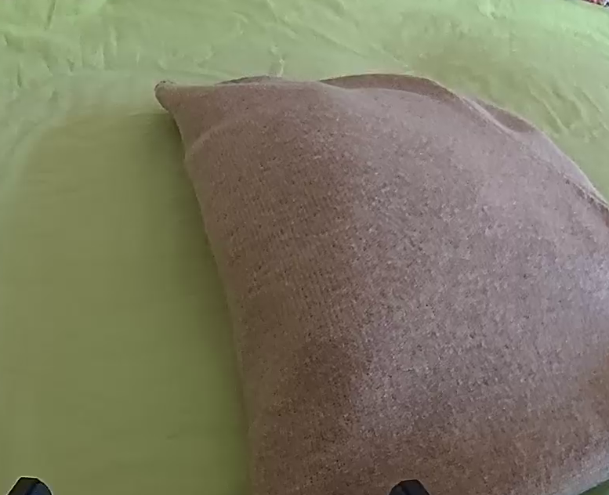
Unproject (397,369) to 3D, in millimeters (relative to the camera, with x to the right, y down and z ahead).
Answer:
(31, 38, 150)

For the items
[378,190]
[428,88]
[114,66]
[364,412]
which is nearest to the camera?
[364,412]

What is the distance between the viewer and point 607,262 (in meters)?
0.21

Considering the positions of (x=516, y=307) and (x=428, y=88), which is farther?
(x=428, y=88)

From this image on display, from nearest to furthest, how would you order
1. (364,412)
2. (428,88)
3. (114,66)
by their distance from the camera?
1. (364,412)
2. (428,88)
3. (114,66)

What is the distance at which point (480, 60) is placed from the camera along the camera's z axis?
1.626 feet

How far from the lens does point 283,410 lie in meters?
0.15

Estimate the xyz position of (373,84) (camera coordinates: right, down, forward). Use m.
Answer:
(0.047, -0.107, 0.299)

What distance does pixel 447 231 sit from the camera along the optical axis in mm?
189

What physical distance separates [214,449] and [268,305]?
0.06 m

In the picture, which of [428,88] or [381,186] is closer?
[381,186]

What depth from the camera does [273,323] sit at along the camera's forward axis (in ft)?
0.56

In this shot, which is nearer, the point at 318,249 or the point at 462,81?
the point at 318,249

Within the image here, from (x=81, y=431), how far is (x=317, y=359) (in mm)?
102

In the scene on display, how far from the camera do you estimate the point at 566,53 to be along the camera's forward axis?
0.52 metres

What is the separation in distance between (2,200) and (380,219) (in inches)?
9.98

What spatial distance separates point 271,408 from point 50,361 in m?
0.11

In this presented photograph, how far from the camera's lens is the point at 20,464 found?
0.505 feet

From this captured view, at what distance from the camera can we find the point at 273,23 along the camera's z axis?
527 mm

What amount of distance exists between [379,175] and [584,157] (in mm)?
294

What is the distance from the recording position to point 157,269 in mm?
238

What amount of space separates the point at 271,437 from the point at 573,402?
112 millimetres

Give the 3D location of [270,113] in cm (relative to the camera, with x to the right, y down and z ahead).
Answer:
(-1.5, -6.8, 23.6)
